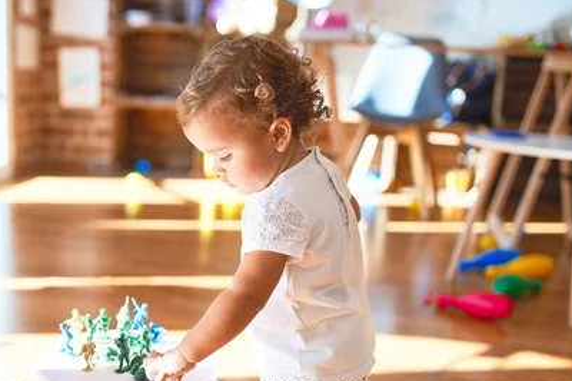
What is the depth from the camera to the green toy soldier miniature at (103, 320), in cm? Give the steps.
Edges: (102, 308), (102, 336)
Real span across the line of sight ≈ 4.1 cm
Span in the image = 336 − 308 = 28 px
Focal length ≈ 840 px
Depth = focal length × real span ÷ span in the image = 840 × 4.1 ÷ 28 = 123.0 cm
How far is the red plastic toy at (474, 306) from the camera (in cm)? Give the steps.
Edges: (424, 299), (513, 308)
Real span across the line of sight ≈ 24.8 cm
Span in the image = √((513 − 424)² + (308 − 299)²) = 89 px
Depth = focal length × real span ÷ span in the image = 840 × 24.8 ÷ 89 = 234.1 cm
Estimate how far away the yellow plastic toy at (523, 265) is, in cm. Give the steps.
Edges: (485, 268), (554, 267)
Real span across the line of sight ≈ 22.1 cm
Span in the image = √((554 − 485)² + (268 − 267)²) = 69 px
Depth = focal length × real span ÷ span in the image = 840 × 22.1 ÷ 69 = 269.0 cm
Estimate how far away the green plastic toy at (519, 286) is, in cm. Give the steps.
Edges: (492, 280), (538, 293)
Real span across the line of sight ≈ 14.2 cm
Span in the image = √((538 − 492)² + (293 − 280)²) = 48 px
Depth = focal length × real span ÷ span in the image = 840 × 14.2 ÷ 48 = 248.5 cm
